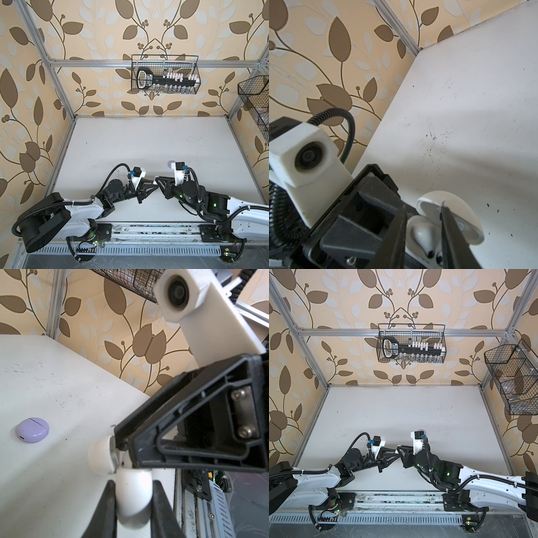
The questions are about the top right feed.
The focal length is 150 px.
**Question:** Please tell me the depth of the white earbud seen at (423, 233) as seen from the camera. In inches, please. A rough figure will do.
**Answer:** 4 in

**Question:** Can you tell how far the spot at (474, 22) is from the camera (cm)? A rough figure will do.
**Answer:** 54 cm

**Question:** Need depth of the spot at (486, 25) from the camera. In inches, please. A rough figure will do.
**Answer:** 18 in

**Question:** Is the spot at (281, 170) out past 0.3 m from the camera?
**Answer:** No

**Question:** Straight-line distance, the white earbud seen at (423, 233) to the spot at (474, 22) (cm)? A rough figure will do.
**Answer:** 69 cm

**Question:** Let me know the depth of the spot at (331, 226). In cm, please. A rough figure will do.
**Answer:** 13 cm

